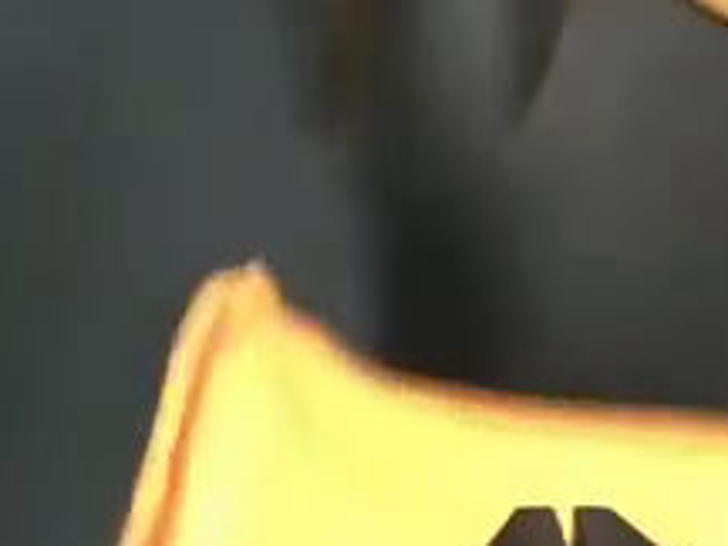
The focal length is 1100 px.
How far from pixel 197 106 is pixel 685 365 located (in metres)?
0.150

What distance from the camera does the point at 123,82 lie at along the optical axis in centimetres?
31.5

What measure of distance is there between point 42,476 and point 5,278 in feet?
0.192

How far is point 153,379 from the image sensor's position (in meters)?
0.253

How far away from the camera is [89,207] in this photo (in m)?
0.287

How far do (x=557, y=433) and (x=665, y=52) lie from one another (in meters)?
0.129

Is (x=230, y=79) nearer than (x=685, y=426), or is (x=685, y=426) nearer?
(x=685, y=426)

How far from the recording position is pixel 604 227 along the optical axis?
0.888 ft

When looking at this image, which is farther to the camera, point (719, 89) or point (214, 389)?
point (719, 89)

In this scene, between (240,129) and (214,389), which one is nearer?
(214,389)

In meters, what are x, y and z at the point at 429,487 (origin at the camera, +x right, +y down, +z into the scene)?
(0.014, 0.045, 0.227)

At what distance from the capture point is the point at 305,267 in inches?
10.62

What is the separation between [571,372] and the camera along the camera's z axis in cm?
24.4

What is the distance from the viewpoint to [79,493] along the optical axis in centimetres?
23.6

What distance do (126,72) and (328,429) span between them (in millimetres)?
135

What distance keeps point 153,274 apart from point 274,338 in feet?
0.131

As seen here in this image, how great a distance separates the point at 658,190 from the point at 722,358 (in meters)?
0.053

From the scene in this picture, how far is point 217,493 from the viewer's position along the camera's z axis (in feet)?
0.742

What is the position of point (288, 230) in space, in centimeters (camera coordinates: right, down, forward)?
(-1.8, -1.0, 27.7)

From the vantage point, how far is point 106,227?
0.283 metres

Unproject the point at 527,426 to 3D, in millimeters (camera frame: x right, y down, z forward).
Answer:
(36, 34, 235)
